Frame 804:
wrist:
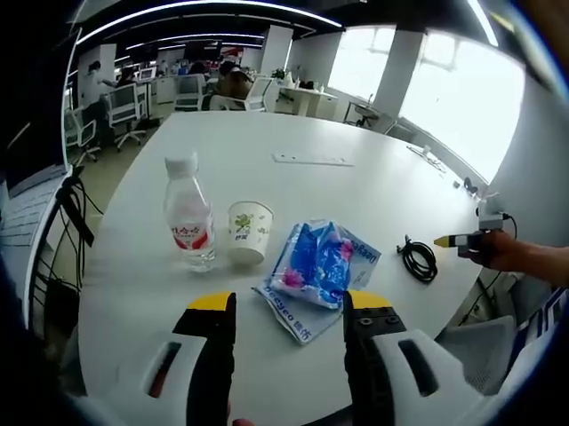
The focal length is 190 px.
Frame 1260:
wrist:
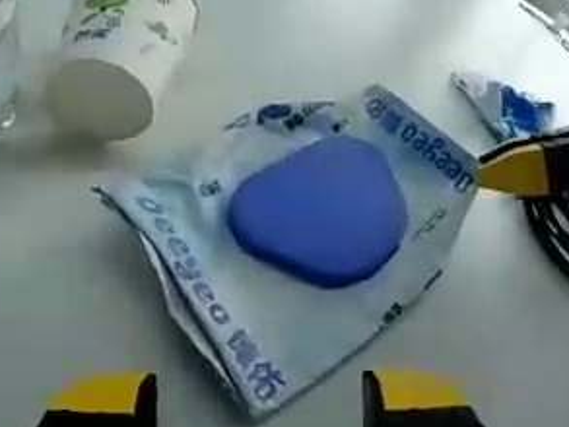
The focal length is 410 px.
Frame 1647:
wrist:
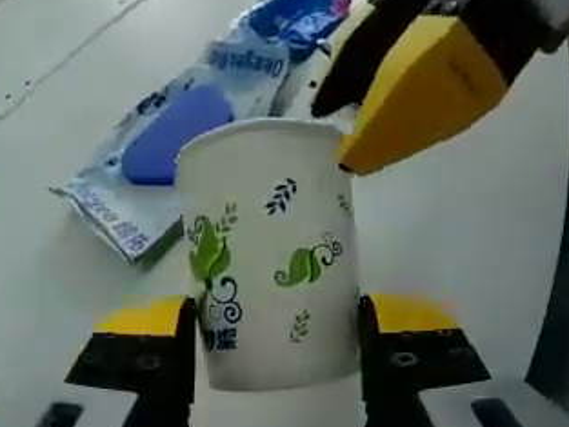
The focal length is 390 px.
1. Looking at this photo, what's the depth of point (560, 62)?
11.0 inches
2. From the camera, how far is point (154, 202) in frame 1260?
6.0 inches
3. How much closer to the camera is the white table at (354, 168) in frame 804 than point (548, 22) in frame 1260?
25.5 inches
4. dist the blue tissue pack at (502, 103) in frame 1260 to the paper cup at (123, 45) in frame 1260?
13.2 inches
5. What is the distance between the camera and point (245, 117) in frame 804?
32.3 inches
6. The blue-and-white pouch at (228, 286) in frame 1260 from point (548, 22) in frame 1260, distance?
68.7 inches
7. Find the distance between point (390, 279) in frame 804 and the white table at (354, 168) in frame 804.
16.7 inches
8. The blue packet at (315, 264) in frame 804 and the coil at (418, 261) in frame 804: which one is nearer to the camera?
The blue packet
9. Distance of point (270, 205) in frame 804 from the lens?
15.0 inches
